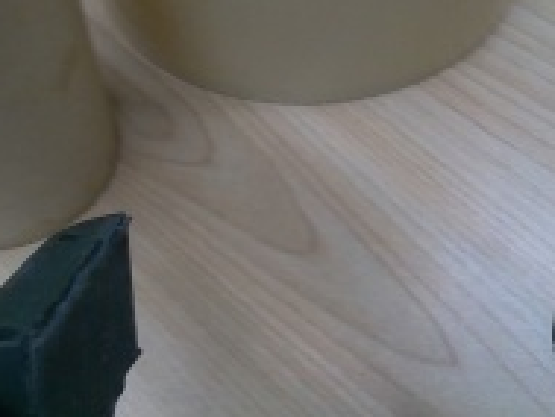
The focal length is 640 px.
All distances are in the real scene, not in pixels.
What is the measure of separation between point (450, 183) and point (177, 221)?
0.067 m

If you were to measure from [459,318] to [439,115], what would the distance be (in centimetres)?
5.6

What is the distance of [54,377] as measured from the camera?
0.064 meters

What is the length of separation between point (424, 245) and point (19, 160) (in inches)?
3.54

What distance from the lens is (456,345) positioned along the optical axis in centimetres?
13.6

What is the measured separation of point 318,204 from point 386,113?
0.109 ft

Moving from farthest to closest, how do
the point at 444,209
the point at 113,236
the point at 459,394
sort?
the point at 444,209 > the point at 459,394 > the point at 113,236

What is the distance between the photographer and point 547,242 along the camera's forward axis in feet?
0.482

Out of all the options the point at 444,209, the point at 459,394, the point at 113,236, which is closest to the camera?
the point at 113,236

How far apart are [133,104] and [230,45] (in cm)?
3.6

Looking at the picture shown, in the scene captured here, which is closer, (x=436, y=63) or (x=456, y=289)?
(x=456, y=289)

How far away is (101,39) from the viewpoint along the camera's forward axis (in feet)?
0.613

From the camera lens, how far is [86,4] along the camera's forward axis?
7.64 inches

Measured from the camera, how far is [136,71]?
0.180m

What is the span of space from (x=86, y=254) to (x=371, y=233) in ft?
0.285

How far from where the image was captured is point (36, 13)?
110 mm

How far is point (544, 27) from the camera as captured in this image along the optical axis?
180 millimetres

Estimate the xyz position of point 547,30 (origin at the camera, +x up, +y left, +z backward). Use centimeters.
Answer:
(5.1, -7.7, -18.0)

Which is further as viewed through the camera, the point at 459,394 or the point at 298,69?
the point at 298,69

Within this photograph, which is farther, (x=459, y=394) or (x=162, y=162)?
(x=162, y=162)

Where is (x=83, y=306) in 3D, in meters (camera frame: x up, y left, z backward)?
(-0.011, 0.021, -0.070)

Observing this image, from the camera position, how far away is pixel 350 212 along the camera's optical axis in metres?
0.153

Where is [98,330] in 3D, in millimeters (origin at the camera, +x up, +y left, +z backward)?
(-14, 21, -75)
